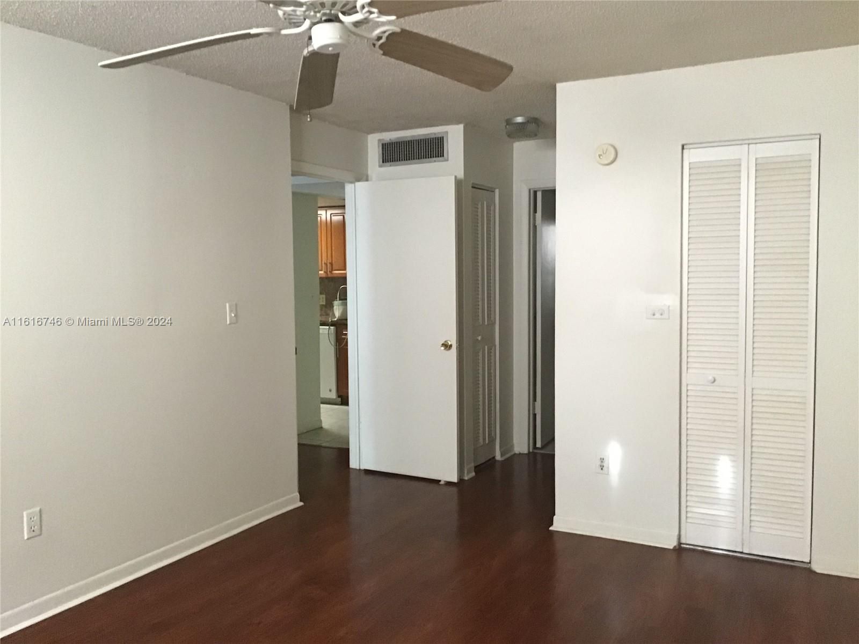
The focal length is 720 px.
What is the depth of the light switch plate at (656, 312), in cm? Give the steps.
Edges: (645, 312), (669, 312)
Actual size ≈ 11.9 cm
Size in pixels = 669 − 645 = 24 px
Depth = focal length × actual size ÷ size in pixels = 720 × 11.9 ÷ 24 = 357.0 cm
